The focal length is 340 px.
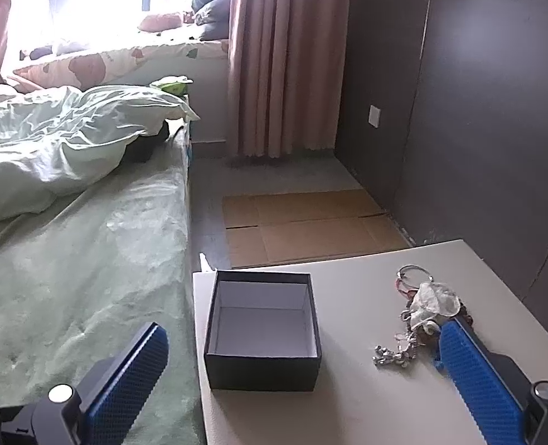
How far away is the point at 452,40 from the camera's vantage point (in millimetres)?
891

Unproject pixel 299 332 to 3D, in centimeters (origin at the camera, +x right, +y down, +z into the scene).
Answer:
(2.8, 12.4, 37.4)

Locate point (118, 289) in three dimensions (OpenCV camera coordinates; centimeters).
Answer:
(-21.0, 8.9, 42.0)

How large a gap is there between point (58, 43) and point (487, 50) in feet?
7.277

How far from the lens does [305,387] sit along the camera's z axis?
30.8cm

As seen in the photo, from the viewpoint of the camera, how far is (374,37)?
53.59 inches

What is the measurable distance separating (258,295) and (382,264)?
203mm

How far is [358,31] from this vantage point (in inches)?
59.11

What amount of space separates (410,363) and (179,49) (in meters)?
1.723

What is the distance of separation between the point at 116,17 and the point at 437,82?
2350 millimetres

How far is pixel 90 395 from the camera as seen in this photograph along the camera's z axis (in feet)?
0.228

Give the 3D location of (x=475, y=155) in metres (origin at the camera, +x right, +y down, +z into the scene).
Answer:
(0.602, -0.204, 0.887)

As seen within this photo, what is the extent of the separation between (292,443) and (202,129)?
175.5 centimetres

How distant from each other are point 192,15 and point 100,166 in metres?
1.881

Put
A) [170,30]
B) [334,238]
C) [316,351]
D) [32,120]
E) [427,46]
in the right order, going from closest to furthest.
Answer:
1. [316,351]
2. [32,120]
3. [427,46]
4. [334,238]
5. [170,30]

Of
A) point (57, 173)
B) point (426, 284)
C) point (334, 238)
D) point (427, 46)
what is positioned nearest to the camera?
point (426, 284)

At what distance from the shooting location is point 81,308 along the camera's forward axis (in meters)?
0.389

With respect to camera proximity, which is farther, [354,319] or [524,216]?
[524,216]

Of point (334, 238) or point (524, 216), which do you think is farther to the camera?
point (334, 238)

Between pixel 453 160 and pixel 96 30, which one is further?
pixel 96 30

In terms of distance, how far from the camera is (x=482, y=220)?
0.887 metres

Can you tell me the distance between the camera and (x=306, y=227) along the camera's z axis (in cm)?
136.9

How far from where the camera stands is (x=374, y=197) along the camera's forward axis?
156.5 centimetres
